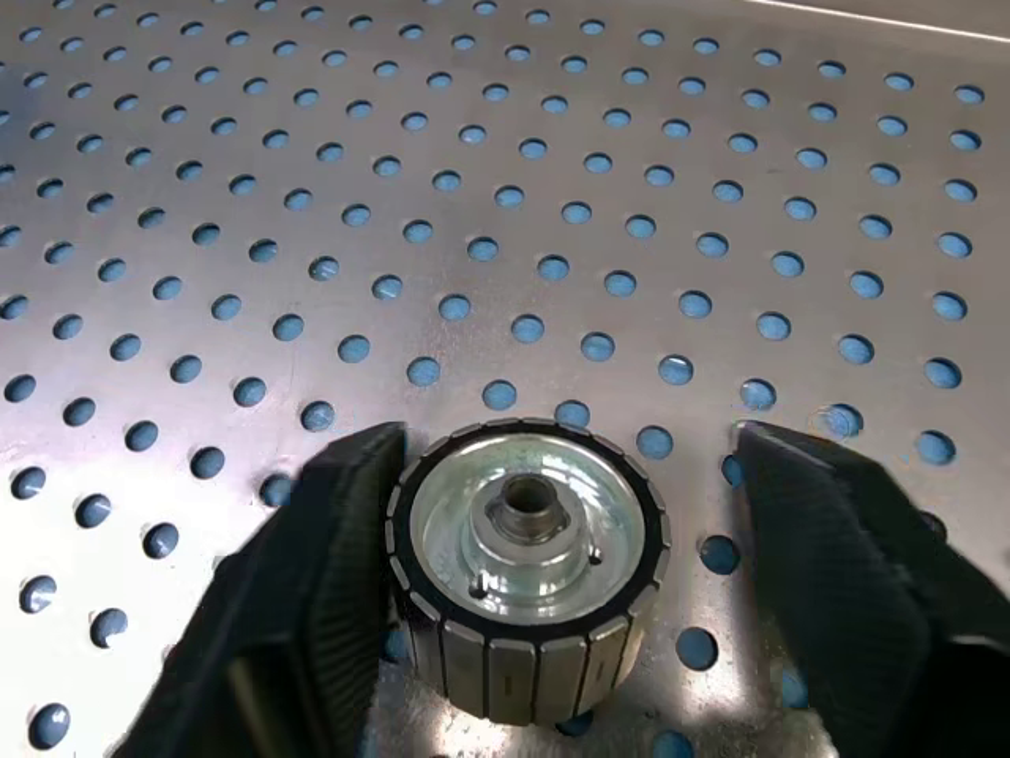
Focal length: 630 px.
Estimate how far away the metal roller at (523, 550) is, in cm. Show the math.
Physical span ~ 4.2 cm
Edge pixels: (473, 713), (562, 425)
Apparent span = sqrt((562 - 473)**2 + (713 - 425)**2) = 301 px
Distance = focal length * physical span / apparent span = 630 * 4.2 / 301 = 8.8 cm
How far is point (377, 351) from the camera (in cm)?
12.4
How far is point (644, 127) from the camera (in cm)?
15.1
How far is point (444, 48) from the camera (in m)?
0.167
